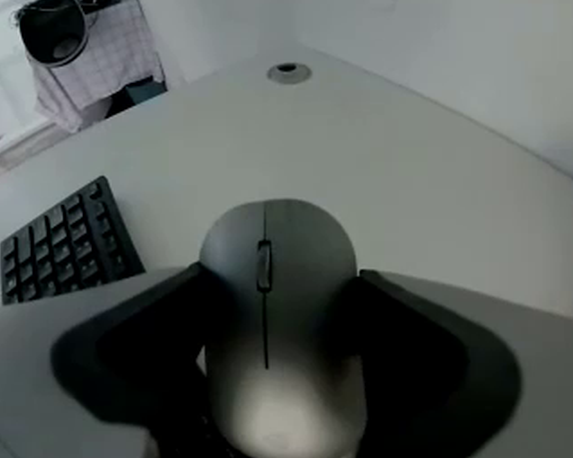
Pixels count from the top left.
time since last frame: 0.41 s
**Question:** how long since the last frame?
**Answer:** It's been 0.41 s since the last frame.

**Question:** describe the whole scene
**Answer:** A computer mouse sits between two dark gripper fingers over a pale desk in a corner. Part of a keyboard shows at the left edge, and a round grommet is set into the desk near the back. At the upper left, past the desk edge, there's a checked cloth and a dark round container.

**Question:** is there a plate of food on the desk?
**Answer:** No, there's no plate of food on the desk.

**Question:** What's the camera's distance to the black keyboard near 69,236?
**Answer:** 19.4 cm from the camera.

**Question:** The spot at 387,58 to the black keyboard near 69,236, how far?
**Answer:** roughly 40.7 cm

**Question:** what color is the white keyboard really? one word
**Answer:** Black

**Question:** I want to know how far the grey mouse near 268,360 is from the camera.
**Answer:** Around 8.4 cm.

**Question:** Does the spot at 234,2 lie beyond 80 cm of the camera? Write 1 for yes and 0 for no.
**Answer:** 0

